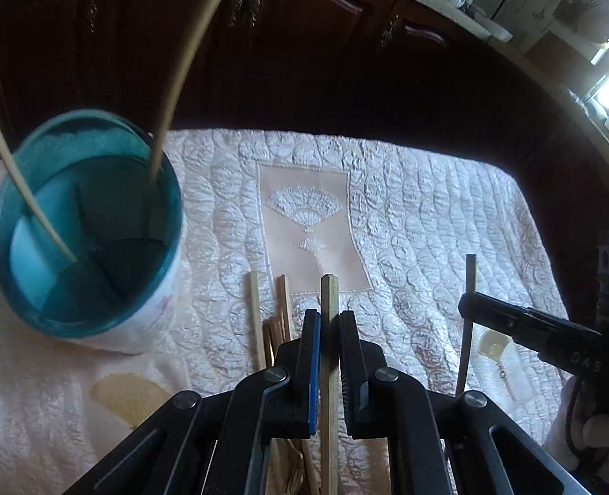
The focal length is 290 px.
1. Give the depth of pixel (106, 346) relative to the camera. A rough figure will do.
5 in
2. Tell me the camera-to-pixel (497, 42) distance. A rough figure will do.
24 in
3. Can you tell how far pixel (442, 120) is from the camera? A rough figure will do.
37 in
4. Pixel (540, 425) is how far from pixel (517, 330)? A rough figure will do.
12 in
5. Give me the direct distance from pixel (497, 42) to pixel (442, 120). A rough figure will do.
16 in
